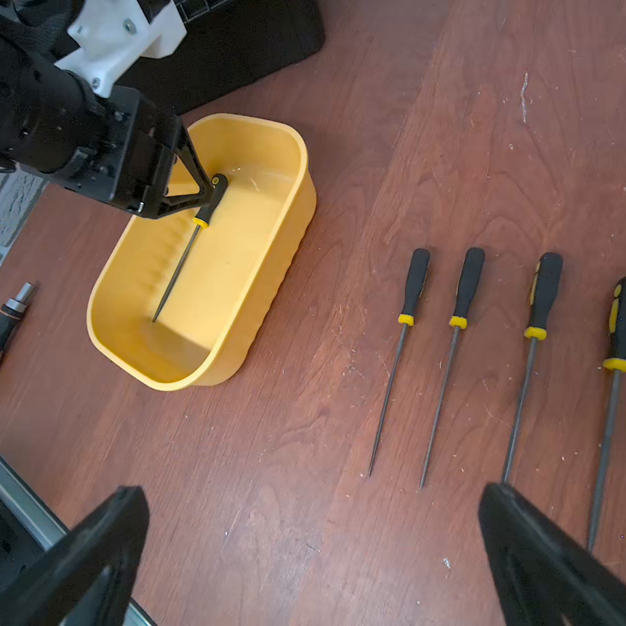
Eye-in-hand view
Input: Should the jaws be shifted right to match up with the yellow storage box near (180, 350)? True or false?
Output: false
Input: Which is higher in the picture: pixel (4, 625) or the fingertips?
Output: the fingertips
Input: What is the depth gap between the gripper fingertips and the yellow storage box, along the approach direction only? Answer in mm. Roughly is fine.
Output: 239mm
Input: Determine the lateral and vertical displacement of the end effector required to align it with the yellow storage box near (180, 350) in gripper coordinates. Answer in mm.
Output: left by 141mm, down by 108mm
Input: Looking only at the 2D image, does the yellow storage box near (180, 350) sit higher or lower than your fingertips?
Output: higher
